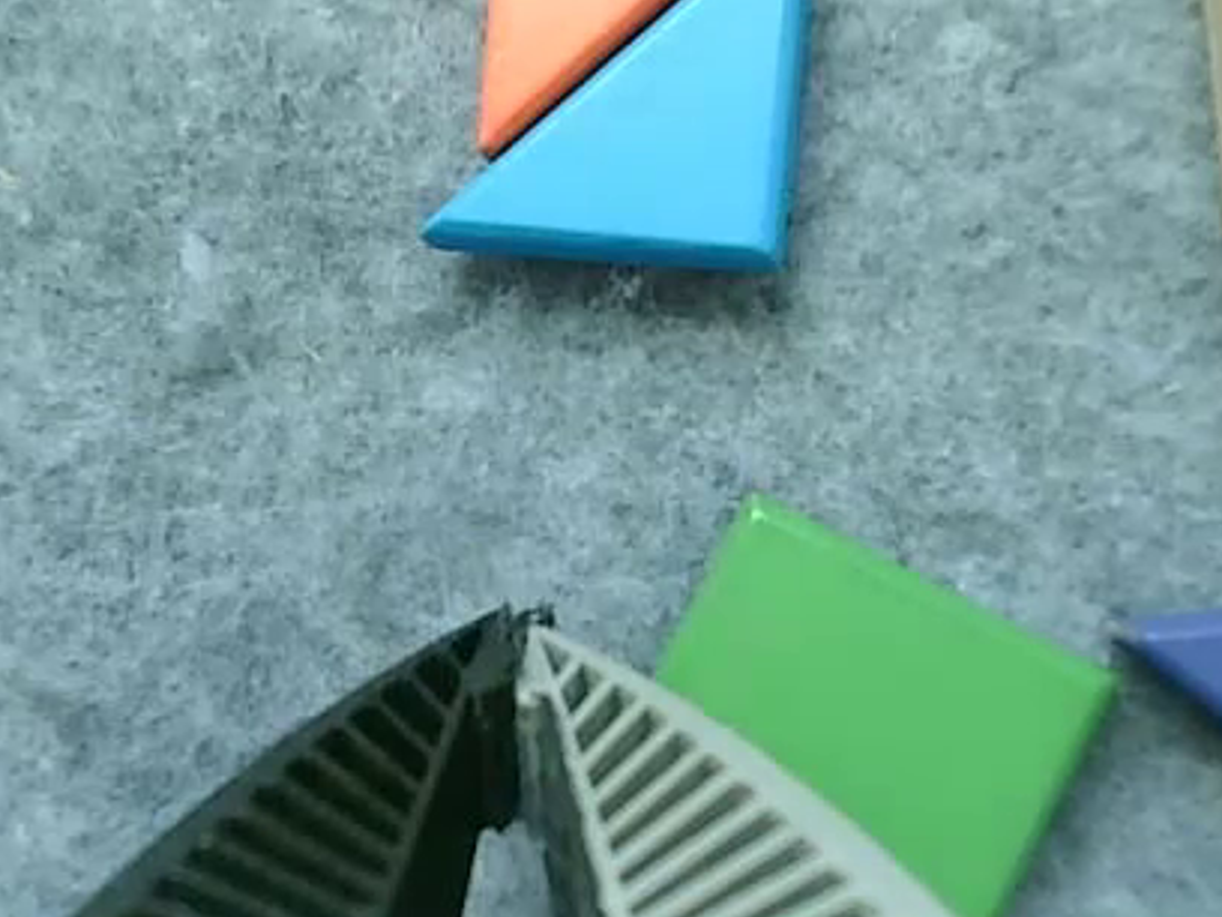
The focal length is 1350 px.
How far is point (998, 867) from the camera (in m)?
0.116
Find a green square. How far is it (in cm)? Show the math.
Pixel: (891, 705)
Edges: (684, 616), (1055, 806)
Span in the image = √((1055 - 684)² + (806 - 616)²) = 417 px
Real span ≈ 3.5 cm
Distance = focal length · real span / span in the image = 1350 · 3.5 / 417 = 11.3 cm
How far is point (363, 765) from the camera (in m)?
0.107
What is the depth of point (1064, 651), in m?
0.117
